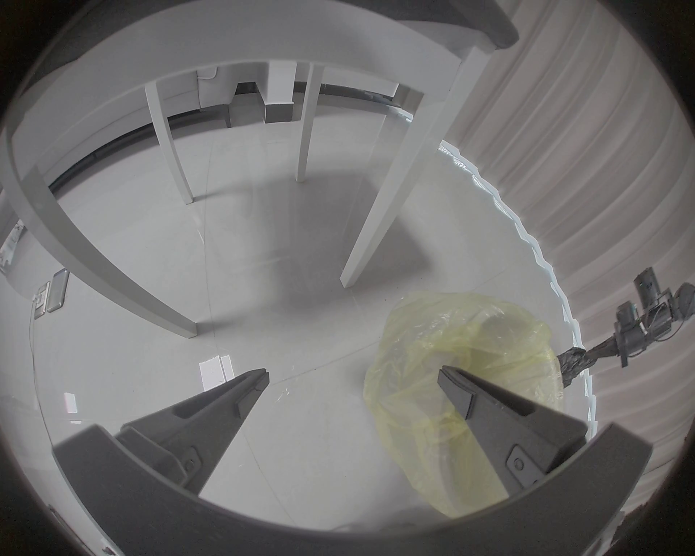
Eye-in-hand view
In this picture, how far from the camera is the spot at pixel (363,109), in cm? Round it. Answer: Approximately 112 cm.
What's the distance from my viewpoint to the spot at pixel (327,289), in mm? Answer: Approximately 395 mm.
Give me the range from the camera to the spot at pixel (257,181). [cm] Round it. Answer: Approximately 49 cm.
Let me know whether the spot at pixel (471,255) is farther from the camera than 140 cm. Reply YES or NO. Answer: NO.
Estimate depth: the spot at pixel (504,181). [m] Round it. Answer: Approximately 0.89 m.
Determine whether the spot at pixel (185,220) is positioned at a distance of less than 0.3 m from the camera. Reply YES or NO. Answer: NO.
